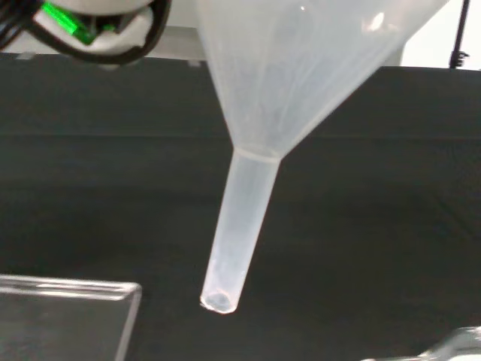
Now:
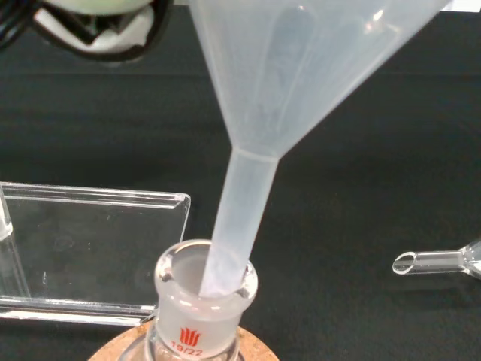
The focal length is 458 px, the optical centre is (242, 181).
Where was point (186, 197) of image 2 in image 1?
[137, 287]
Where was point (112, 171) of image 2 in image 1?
[59, 254]
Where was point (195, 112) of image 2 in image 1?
[155, 183]
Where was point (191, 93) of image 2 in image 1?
[154, 161]
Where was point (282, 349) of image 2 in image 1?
out of view
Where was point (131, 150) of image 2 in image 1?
[84, 228]
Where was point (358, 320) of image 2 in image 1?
out of view
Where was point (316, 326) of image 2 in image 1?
out of view
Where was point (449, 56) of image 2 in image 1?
[413, 122]
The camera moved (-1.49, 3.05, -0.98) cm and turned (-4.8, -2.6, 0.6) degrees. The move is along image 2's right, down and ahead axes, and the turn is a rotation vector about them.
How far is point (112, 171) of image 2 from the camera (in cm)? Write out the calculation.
Same point in image 1: (59, 254)
Lens distortion: small
Without the rotation = (59, 254) rotated by (4.8, 2.6, -0.6) degrees = (85, 216)
Parallax in y = 216 − 171 = 45 px
Pixels from centre = 216 − 181 = 35 px
Depth = (focal length × move down − pixels from centre × move ahead) ÷ parallax = (458 × 3.05 − 35 × (-0.98)) ÷ 45 = (1396.9 − (-34.3)) ÷ 45 = 1431.2 ÷ 45 = 31.8 cm
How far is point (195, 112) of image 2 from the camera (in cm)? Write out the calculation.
Same point in image 1: (155, 183)
Lens distortion: small
Without the rotation = (155, 183) rotated by (4.8, 2.6, -0.6) degrees = (176, 145)
Parallax in y = 145 − 112 = 33 px
Pixels from centre = 145 − 181 = -36 px
Depth = (focal length × move down − pixels from centre × move ahead) ÷ parallax = (458 × 3.05 − (-36) × (-0.98)) ÷ 33 = (1396.9 − 35.28) ÷ 33 = 1361.62 ÷ 33 = 41.3 cm
